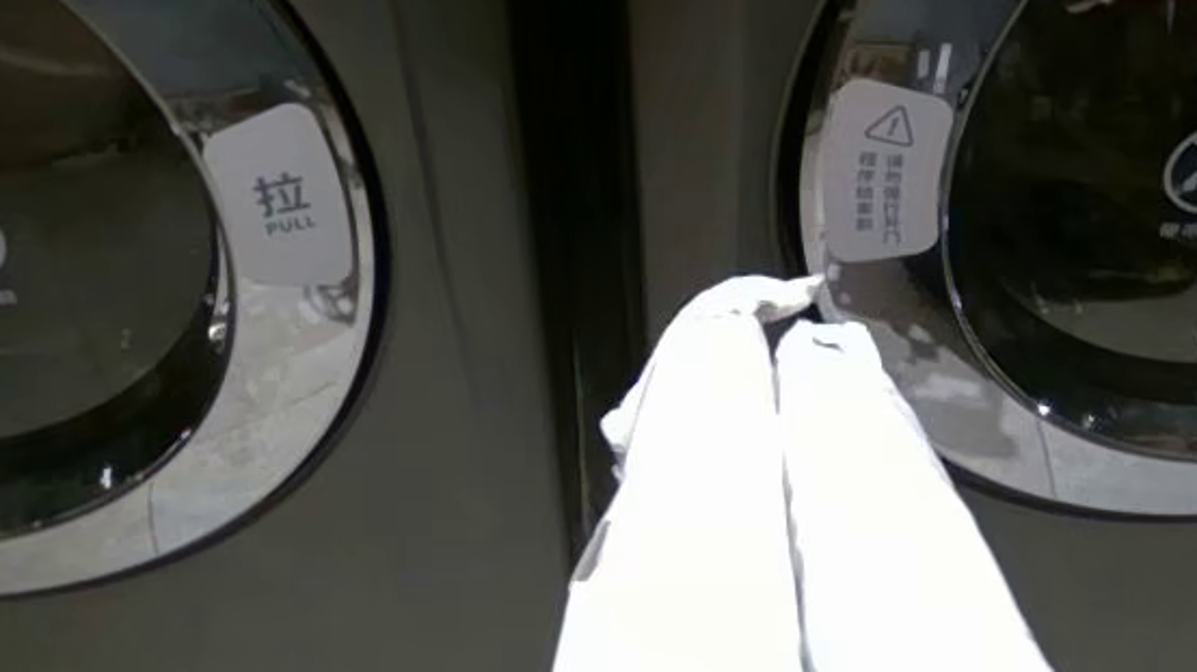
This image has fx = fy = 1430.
Input: To grasp the torn white sticker near (884, 126), what opening width is needed?
Output: roughly 55 millimetres
Input: The torn white sticker near (884, 126) is how far from the camera?
Output: roughly 609 millimetres
